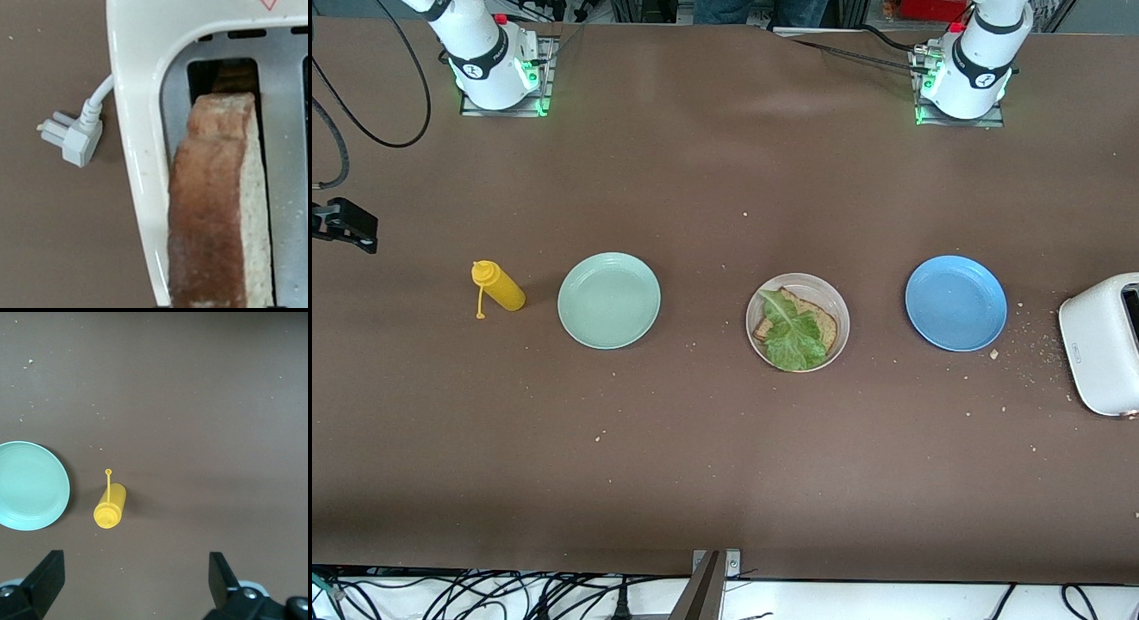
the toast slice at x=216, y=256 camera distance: 11.5 cm.
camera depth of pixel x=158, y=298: 21.9 cm.
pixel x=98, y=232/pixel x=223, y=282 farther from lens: Pixel x=98, y=232.
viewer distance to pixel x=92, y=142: 37.1 cm.
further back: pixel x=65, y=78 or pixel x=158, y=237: Pixel x=65, y=78.
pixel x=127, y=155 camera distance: 19.9 cm.
